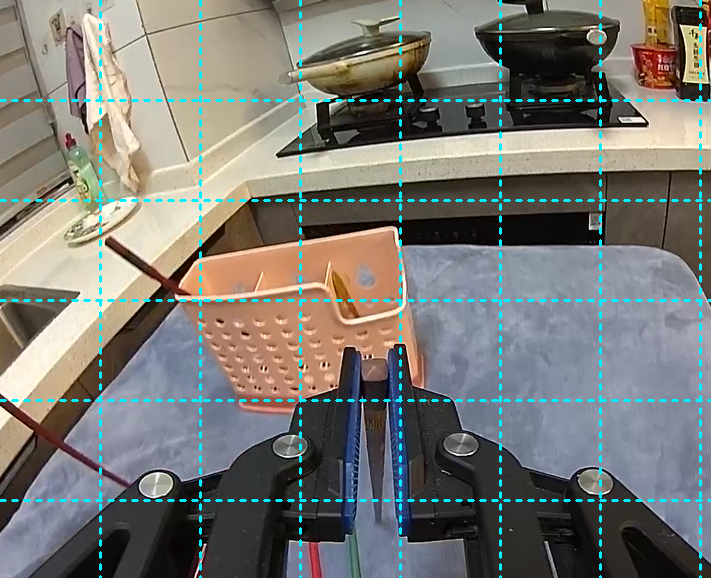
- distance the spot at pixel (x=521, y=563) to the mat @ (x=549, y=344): 377 mm
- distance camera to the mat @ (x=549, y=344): 391 mm
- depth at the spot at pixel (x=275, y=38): 1136 mm
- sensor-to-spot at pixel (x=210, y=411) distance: 427 mm
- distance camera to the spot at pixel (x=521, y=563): 51 mm
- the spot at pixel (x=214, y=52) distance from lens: 909 mm
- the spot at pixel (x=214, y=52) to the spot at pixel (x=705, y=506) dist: 1184 mm
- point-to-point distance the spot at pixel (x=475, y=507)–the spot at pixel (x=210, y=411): 410 mm
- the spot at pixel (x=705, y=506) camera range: 211 mm
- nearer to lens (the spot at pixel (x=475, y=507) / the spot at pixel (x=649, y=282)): the spot at pixel (x=475, y=507)
